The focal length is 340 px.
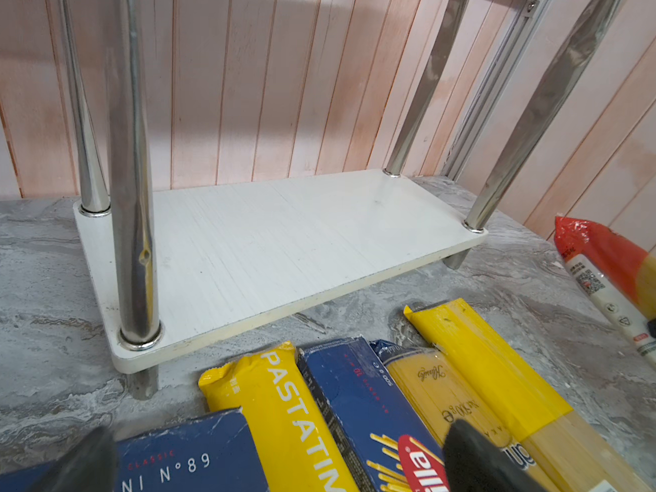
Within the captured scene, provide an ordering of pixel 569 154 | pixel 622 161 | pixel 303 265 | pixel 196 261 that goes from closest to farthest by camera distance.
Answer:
pixel 196 261 < pixel 303 265 < pixel 622 161 < pixel 569 154

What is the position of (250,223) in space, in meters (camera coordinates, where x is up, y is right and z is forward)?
(0.023, -0.088, 0.365)

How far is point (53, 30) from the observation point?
1.136ft

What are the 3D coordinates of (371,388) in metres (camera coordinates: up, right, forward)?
(-0.109, 0.033, 0.281)

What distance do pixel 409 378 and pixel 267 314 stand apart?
5.75 inches

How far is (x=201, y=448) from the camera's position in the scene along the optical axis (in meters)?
0.179

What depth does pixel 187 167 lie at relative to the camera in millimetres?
527

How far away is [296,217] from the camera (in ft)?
1.314

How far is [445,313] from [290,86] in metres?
0.407

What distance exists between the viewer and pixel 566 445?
1.050ft

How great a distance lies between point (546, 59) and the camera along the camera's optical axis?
76.9 centimetres

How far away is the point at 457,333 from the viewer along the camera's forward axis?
394 millimetres

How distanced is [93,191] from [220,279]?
14.2cm

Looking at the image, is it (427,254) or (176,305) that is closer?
(176,305)

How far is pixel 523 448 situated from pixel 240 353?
25.6cm

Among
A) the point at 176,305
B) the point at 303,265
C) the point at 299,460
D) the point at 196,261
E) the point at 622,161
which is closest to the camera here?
the point at 299,460

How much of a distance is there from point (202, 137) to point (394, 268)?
0.356 m

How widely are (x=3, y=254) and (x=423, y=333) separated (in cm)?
46.2

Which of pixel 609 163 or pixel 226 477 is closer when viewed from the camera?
pixel 226 477

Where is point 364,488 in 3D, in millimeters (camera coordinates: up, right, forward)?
(-154, 23, 233)

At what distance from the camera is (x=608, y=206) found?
726 mm

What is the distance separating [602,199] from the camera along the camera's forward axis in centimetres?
73.3

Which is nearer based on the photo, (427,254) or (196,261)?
(196,261)
